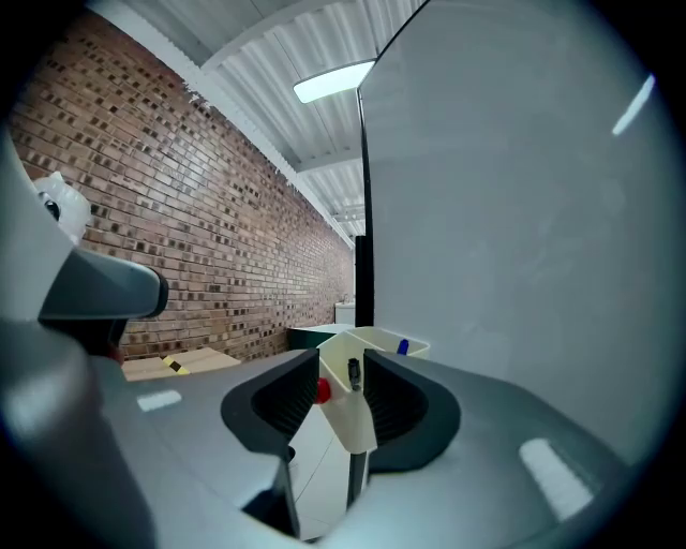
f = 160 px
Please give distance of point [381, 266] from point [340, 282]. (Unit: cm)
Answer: 377.9
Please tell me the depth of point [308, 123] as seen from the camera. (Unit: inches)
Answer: 61.6
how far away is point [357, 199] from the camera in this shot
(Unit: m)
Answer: 3.401
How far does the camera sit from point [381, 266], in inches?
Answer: 9.9
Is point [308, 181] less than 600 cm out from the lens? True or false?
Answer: true
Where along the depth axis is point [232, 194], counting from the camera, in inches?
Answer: 45.5
